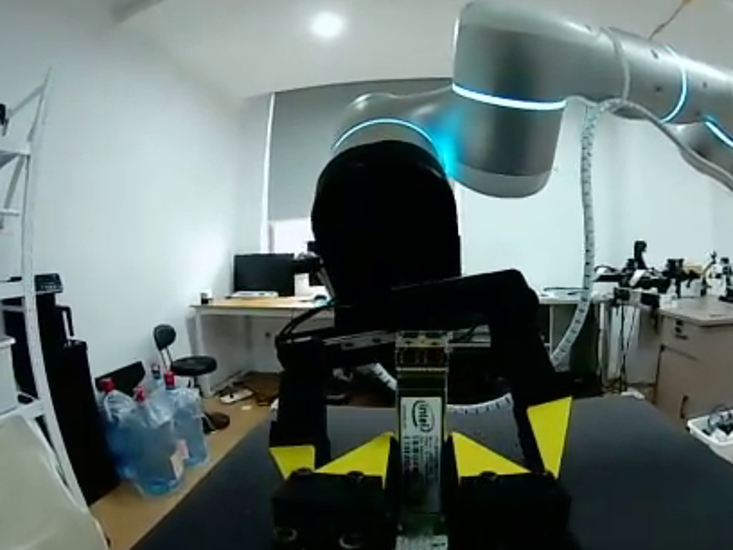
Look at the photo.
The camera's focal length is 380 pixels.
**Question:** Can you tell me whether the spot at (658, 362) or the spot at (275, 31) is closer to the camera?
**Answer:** the spot at (658, 362)

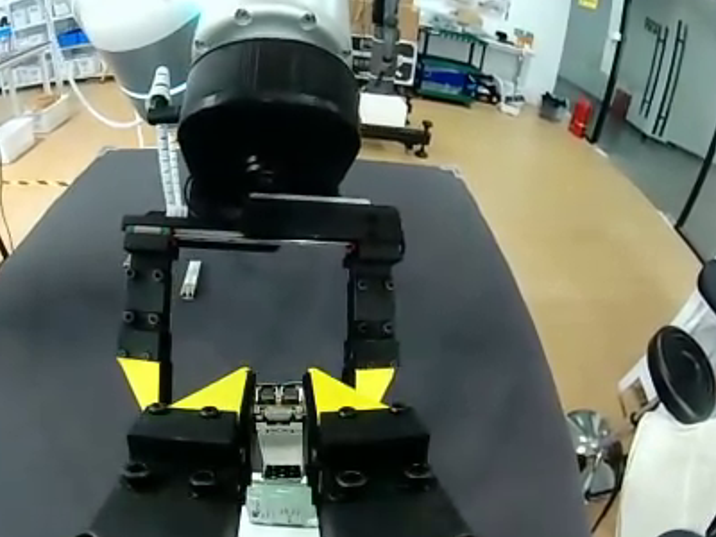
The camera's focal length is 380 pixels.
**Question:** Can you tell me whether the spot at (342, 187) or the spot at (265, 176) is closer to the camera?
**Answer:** the spot at (265, 176)

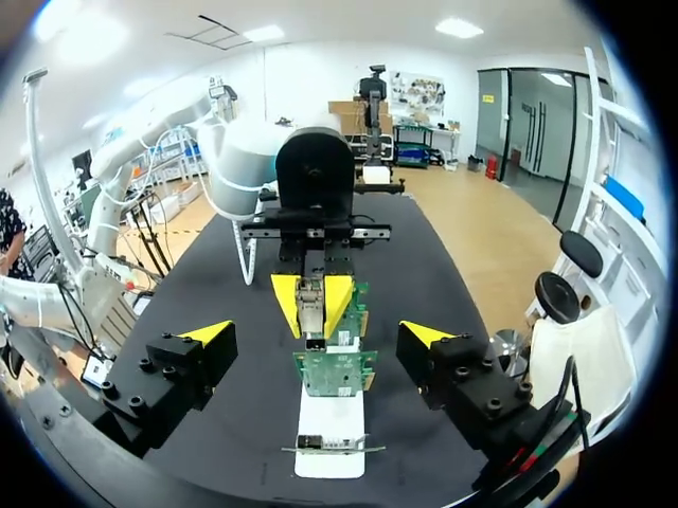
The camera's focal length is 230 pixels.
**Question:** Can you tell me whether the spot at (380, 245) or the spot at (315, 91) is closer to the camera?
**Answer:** the spot at (380, 245)

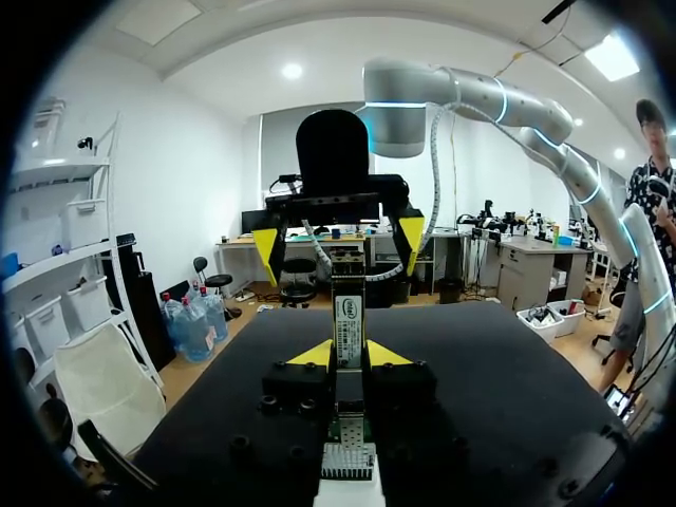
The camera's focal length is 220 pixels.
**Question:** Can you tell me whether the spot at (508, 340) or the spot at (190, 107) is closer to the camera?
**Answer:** the spot at (508, 340)

